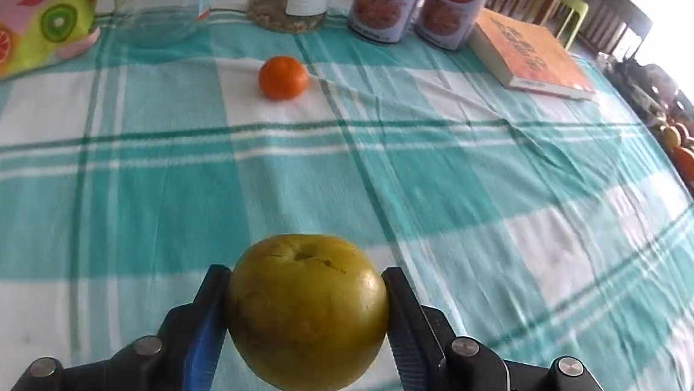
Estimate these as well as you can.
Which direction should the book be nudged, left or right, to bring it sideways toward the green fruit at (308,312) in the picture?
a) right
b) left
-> b
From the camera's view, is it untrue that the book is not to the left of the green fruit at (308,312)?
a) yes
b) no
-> b
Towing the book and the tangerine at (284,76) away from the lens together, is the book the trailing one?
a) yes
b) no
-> b
